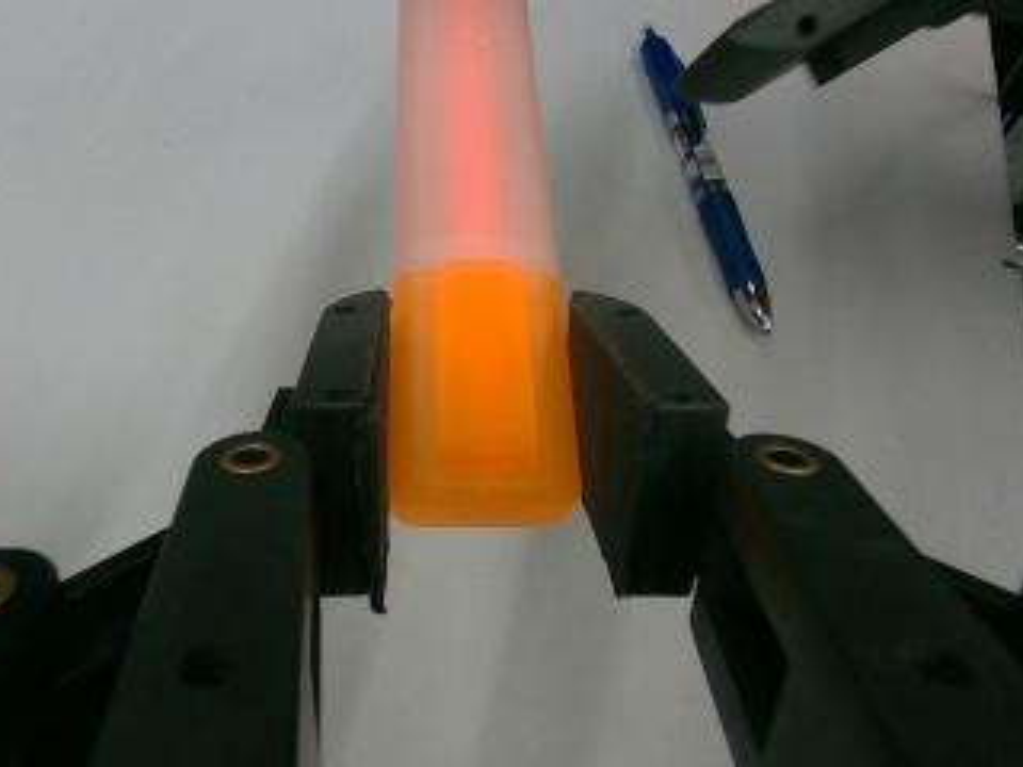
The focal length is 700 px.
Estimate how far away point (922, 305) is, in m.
0.229
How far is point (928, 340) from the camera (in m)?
0.222
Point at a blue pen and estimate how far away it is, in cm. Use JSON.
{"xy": [711, 209], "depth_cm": 23.4}
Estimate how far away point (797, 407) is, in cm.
20.6
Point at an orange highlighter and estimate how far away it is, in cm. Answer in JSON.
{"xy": [481, 391], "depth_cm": 8.5}
